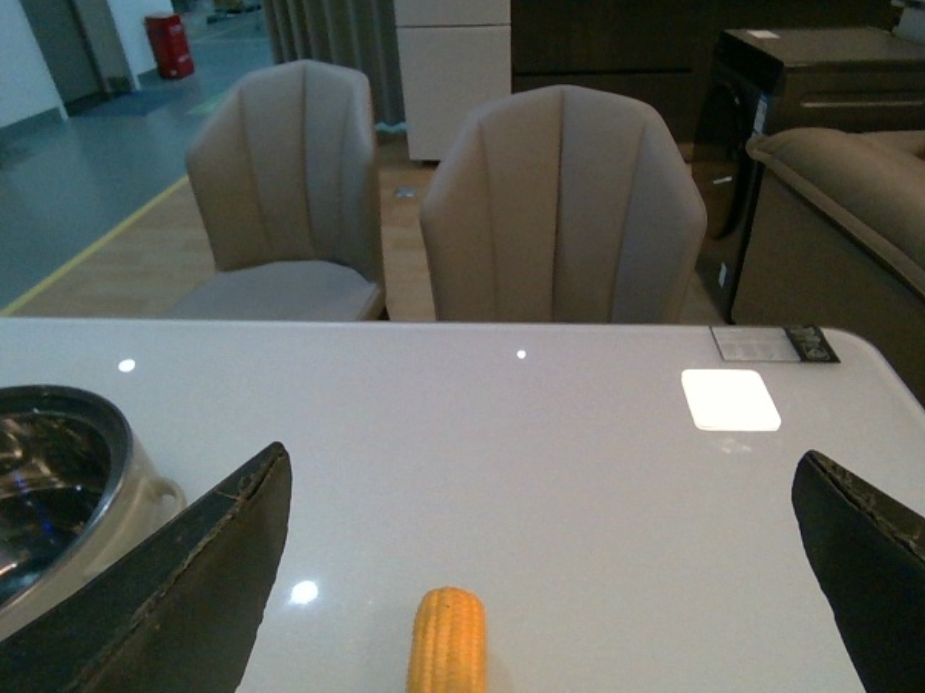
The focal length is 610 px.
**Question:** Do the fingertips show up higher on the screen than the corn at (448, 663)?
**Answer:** Yes.

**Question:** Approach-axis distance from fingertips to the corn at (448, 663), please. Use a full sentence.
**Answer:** The fingertips would draw level with the corn at (448, 663) after a forward move of 13.6 centimetres.

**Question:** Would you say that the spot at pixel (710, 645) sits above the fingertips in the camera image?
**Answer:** No.

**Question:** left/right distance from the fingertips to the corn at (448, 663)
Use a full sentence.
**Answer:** Lining my fingers up with the corn at (448, 663) takes a sideways move of 3.3 centimetres left.

